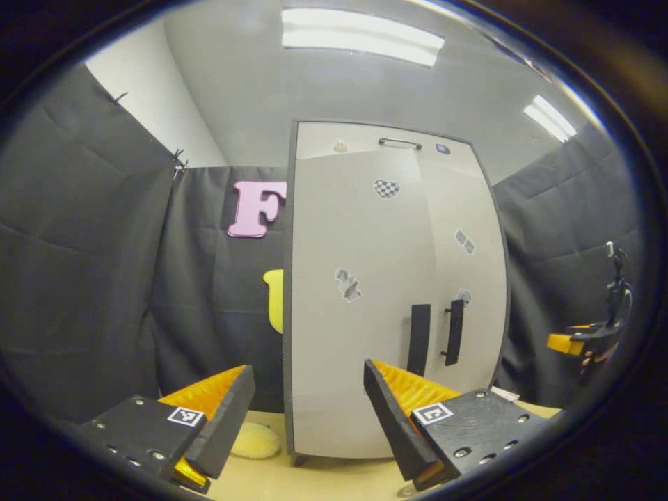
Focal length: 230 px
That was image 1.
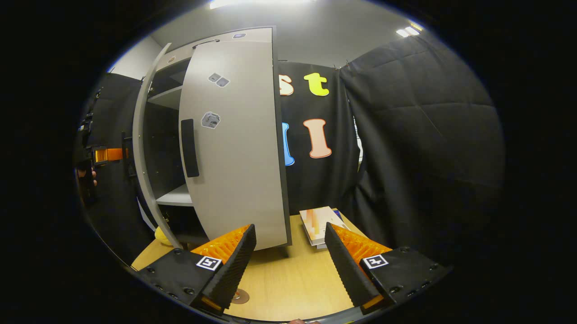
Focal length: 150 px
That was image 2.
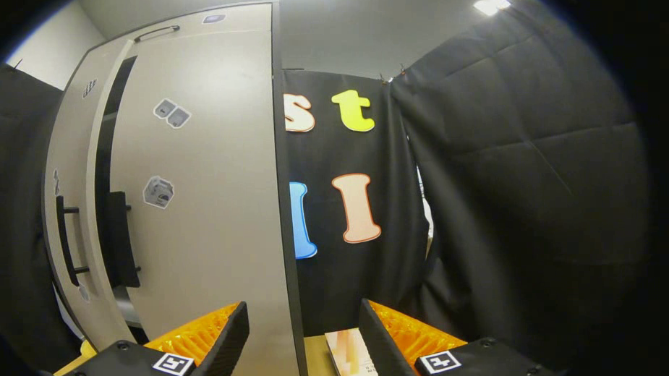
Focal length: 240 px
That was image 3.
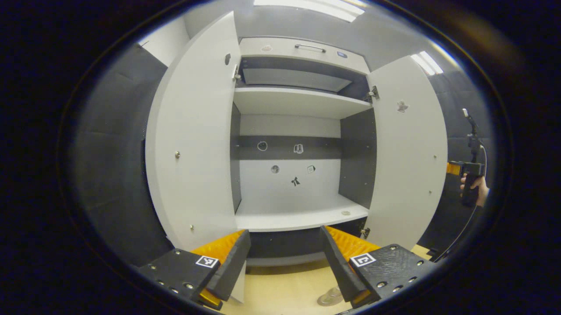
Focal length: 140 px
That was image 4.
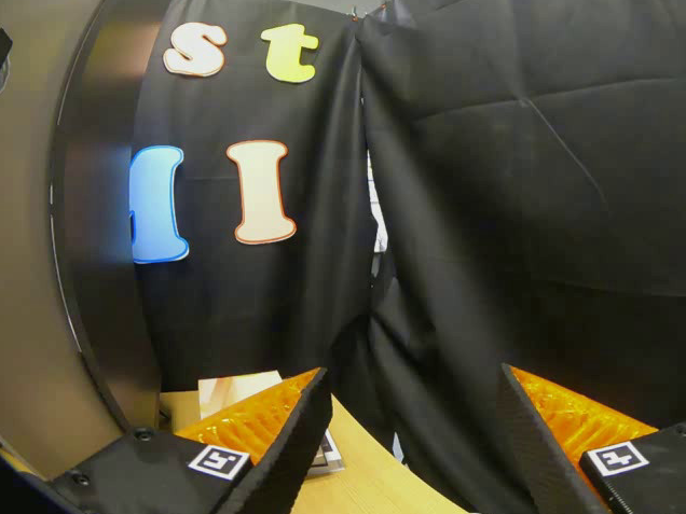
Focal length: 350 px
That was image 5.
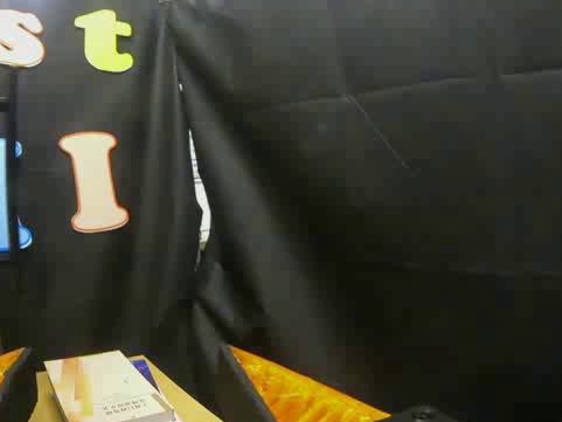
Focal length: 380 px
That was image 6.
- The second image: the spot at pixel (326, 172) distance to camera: 39.1 inches
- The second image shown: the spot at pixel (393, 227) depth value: 26.3 inches
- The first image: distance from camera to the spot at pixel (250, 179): 39.8 inches
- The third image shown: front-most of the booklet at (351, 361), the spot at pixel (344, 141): the booklet at (351, 361)
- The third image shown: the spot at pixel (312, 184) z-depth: 34.2 inches
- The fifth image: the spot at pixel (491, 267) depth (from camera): 25.6 inches
